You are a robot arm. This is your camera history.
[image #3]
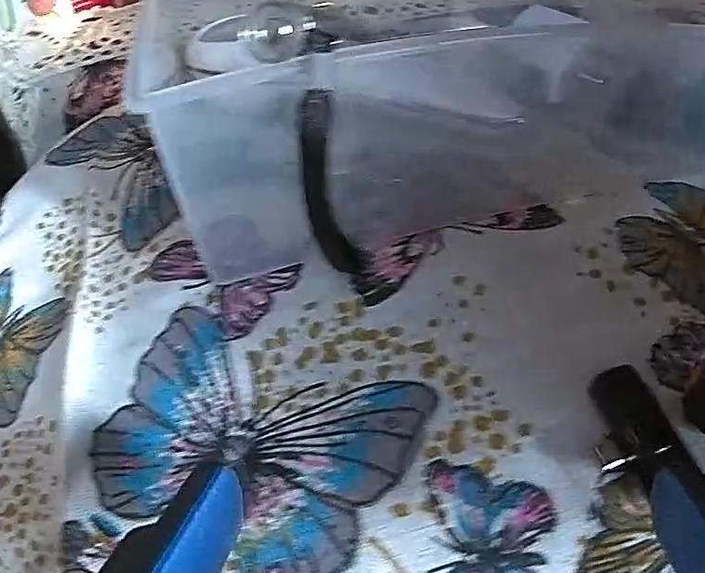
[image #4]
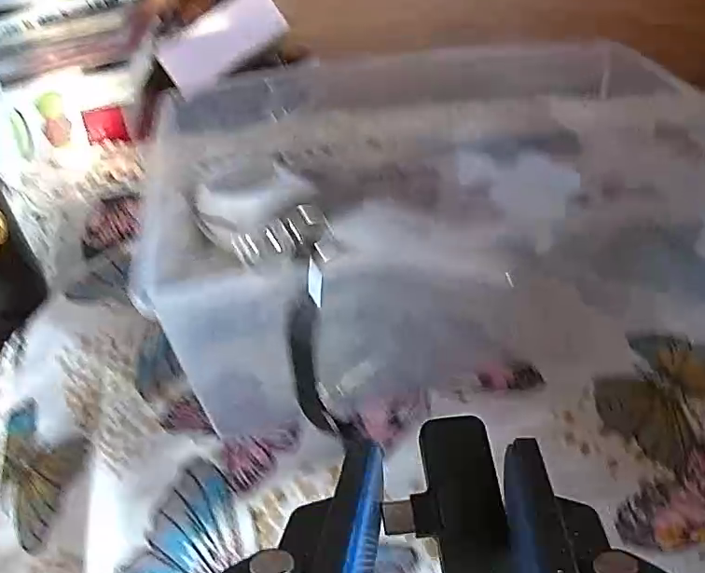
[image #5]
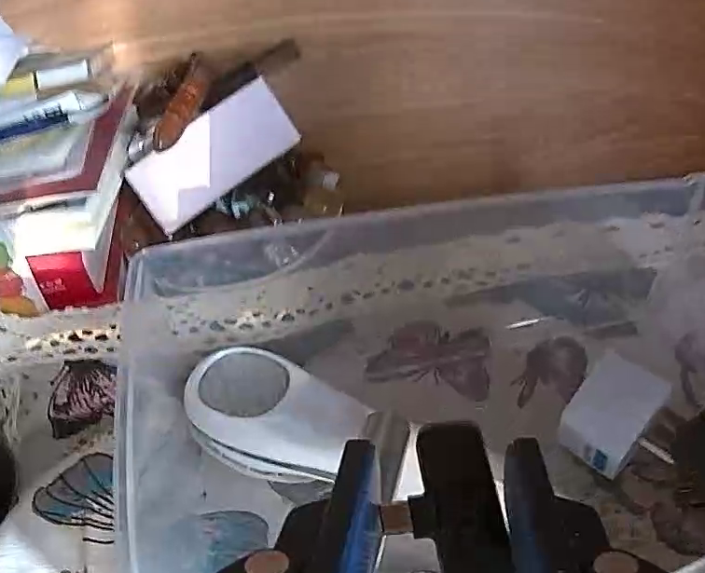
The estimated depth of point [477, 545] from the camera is 10 cm.
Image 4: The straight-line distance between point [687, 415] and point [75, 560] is 23 cm.
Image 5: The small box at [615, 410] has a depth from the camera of 18 cm.
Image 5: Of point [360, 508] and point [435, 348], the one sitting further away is point [435, 348].
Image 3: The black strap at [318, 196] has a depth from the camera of 15 cm.
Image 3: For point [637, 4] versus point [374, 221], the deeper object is point [637, 4].
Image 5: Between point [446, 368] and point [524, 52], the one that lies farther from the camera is point [524, 52].
